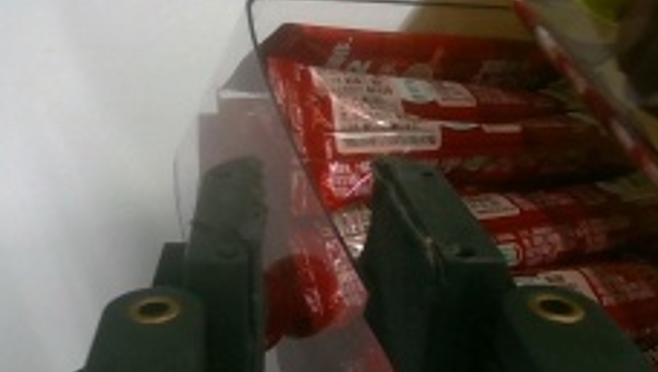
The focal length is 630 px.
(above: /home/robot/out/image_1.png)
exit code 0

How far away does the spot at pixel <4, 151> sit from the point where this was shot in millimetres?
About 178 mm
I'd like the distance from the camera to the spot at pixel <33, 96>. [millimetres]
About 194 mm
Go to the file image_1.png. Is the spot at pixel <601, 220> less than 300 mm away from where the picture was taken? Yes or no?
Yes
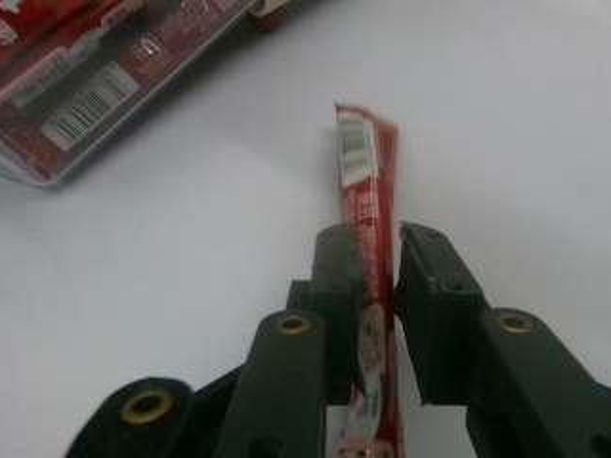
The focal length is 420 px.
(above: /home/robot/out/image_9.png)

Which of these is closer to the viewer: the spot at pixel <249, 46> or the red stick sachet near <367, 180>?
The red stick sachet near <367, 180>
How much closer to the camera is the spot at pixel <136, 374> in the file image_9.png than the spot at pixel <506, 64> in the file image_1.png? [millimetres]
70 mm
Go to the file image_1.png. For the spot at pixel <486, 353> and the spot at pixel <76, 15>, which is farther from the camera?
The spot at pixel <76, 15>
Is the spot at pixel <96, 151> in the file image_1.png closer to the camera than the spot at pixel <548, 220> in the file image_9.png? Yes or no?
No
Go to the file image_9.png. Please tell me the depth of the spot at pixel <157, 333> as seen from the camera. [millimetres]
About 122 mm
